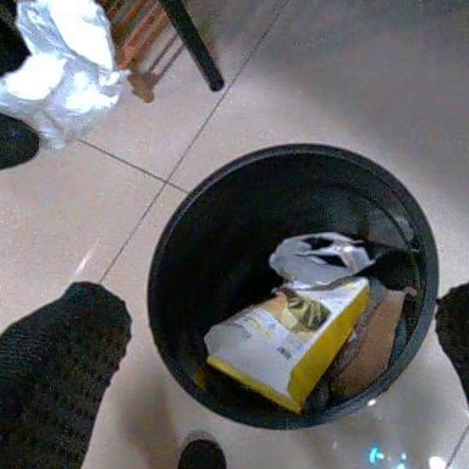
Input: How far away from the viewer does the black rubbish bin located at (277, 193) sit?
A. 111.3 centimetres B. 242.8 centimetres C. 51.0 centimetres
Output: C.
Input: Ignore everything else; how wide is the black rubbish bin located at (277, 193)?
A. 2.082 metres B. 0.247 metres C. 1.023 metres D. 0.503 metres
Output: B.
